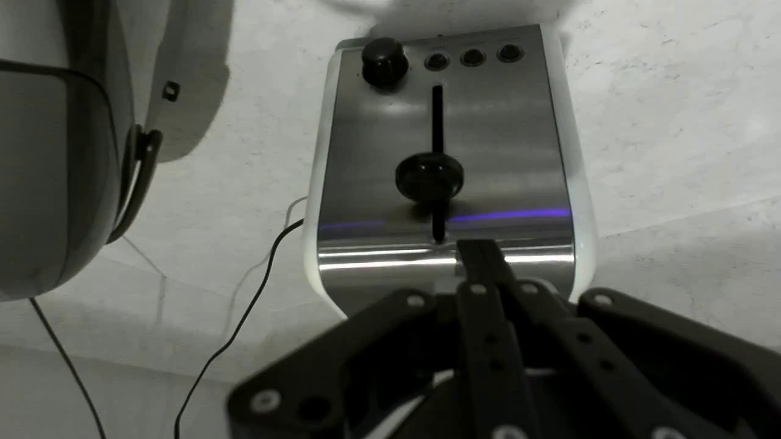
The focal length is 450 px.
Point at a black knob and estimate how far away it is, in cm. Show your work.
Pixel: (386, 64)
Edge pixels: (384, 37), (386, 86)
Size in pixels = √((386 − 384)² + (86 − 37)²) = 49 px
Physical size ≈ 2.9 cm
Depth = focal length × physical size ÷ size in pixels = 450 × 2.9 ÷ 49 = 26.6 cm
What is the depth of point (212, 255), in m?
0.690
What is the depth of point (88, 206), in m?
0.202
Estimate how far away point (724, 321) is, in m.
0.470
